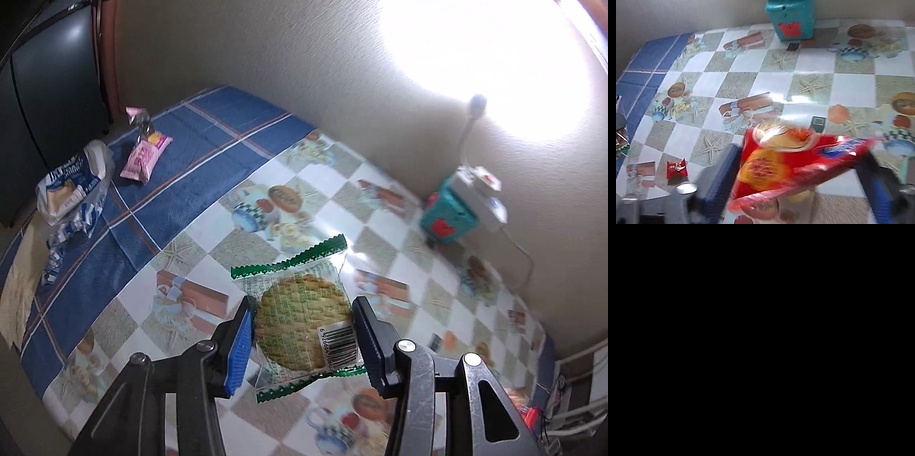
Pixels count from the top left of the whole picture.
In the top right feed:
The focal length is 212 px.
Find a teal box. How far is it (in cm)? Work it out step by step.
Pixel: (790, 17)
Endpoints: (769, 20), (814, 18)
Size in pixels = sqrt((814 - 769)^2 + (20 - 18)^2) = 45 px
Physical size ≈ 8.2 cm
Depth = focal length * physical size / size in pixels = 212 * 8.2 / 45 = 38.6 cm
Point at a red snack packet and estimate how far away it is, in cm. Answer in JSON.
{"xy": [792, 168], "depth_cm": 9.4}
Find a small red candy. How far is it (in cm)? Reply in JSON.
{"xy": [676, 168], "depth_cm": 26.8}
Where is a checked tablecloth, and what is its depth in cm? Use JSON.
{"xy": [861, 83], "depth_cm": 31.3}
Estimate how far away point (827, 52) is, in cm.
36.7
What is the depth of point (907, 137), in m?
0.244
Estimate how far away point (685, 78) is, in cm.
41.4
